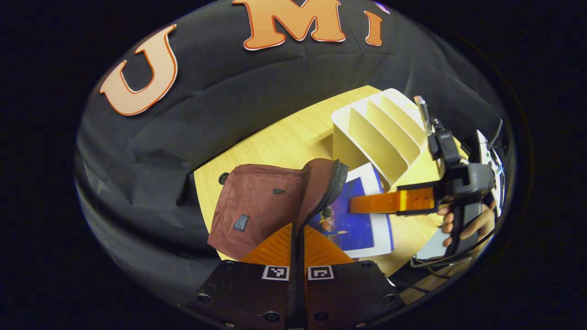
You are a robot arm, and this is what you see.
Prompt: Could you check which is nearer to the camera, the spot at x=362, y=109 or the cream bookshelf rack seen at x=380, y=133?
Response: The cream bookshelf rack seen at x=380, y=133

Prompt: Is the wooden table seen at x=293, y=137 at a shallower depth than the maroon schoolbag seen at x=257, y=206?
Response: No

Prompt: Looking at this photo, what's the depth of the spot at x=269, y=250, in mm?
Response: Roughly 91 millimeters

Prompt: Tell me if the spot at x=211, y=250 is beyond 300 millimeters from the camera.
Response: Yes

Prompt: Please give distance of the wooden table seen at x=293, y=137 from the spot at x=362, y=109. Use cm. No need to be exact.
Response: Roughly 28 centimeters

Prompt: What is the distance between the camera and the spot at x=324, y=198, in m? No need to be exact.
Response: Roughly 0.14 meters

